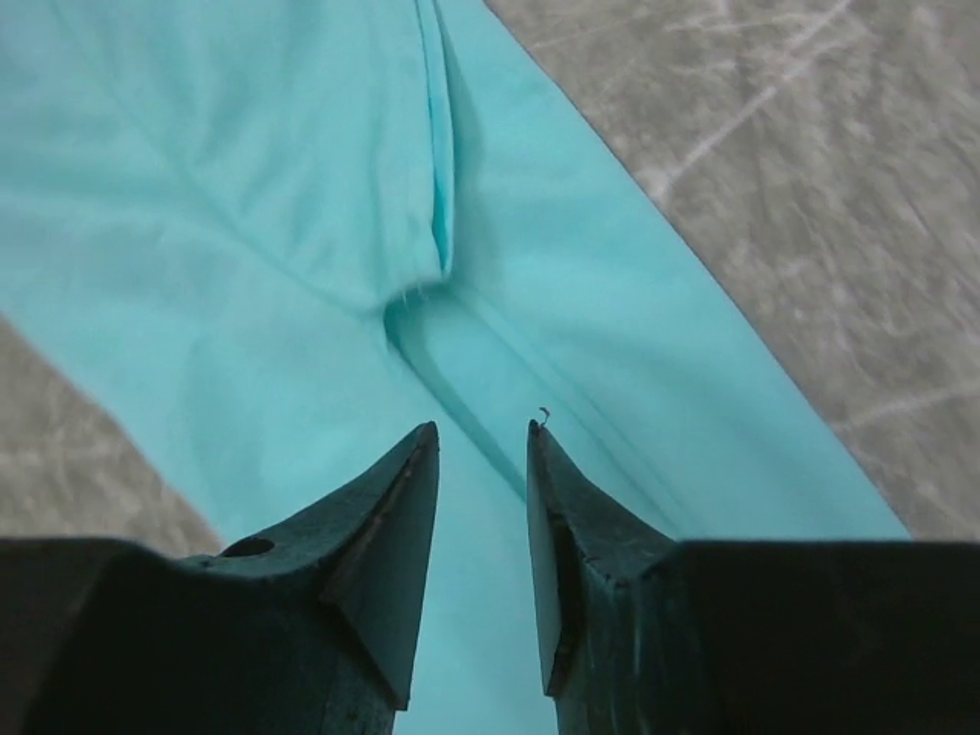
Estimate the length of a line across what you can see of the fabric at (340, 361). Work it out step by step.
Real size ~ 23.5 cm
Edge pixels: (183, 491), (602, 145)
Size in pixels = sqrt((602 - 183)**2 + (491 - 145)**2) = 543 px
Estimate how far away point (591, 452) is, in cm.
26.5
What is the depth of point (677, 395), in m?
0.252
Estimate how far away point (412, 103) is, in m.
0.231
